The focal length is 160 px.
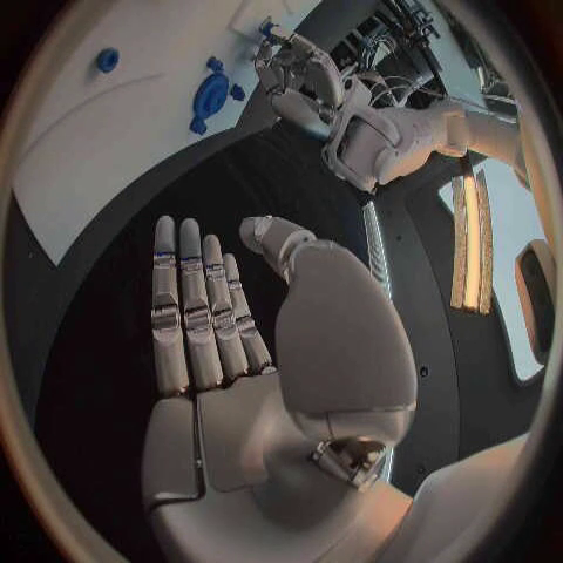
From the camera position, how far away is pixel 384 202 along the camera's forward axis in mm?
2074

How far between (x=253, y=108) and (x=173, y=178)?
10.67 inches

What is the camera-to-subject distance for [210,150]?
12.14 inches

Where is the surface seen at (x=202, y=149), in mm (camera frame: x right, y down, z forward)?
(-162, -226, 275)

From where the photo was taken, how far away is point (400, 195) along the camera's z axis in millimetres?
1817

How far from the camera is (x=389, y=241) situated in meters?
1.741

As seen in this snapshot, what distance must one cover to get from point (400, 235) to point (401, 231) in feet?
0.157

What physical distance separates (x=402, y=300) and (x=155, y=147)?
6.275 ft

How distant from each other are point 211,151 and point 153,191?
6.95 inches

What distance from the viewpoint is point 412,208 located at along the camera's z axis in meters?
1.572

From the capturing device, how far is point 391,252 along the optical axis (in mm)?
1667

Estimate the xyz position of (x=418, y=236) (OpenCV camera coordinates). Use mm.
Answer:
(1647, -416, 1395)

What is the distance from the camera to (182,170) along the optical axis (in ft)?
0.858

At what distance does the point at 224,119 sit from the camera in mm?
248

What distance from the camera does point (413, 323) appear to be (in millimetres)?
1166

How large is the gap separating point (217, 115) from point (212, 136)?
0.206 ft

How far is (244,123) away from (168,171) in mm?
262

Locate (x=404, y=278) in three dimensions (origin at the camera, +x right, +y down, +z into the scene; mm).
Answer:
(1383, -18, 1408)
